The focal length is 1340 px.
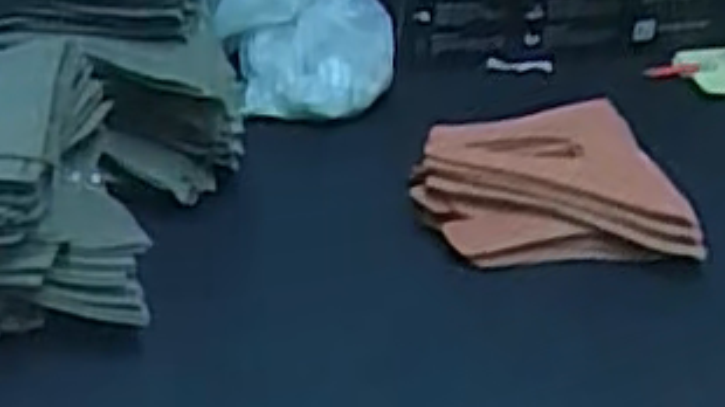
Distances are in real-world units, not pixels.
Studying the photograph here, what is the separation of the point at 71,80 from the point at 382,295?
0.920 ft

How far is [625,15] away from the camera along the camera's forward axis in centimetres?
121.4

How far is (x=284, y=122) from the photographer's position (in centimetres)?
113.0

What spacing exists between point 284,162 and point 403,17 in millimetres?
186

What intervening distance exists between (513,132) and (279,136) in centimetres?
20.1

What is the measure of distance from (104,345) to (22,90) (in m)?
0.181

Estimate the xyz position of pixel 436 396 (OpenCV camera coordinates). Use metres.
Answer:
(0.052, 0.138, 0.968)

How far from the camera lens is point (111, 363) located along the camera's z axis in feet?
2.927

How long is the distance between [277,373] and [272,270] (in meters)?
0.081

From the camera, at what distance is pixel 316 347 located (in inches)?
38.48

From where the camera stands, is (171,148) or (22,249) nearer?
(22,249)

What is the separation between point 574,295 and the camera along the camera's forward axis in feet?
3.196

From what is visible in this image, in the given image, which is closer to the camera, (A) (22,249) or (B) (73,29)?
(A) (22,249)

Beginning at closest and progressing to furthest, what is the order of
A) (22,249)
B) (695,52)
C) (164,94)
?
(22,249)
(164,94)
(695,52)

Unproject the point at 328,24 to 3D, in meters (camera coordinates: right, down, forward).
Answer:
(-0.029, -0.153, 1.141)

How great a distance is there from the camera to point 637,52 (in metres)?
1.254

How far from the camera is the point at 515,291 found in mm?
984

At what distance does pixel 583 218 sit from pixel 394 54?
262 mm

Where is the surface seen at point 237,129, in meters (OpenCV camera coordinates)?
(-0.097, -0.057, 1.033)

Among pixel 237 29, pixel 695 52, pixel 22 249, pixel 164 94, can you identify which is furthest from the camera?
pixel 695 52

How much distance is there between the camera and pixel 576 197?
0.983 meters

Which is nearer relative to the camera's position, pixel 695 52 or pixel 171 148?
pixel 171 148

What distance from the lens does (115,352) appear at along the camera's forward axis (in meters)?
0.896
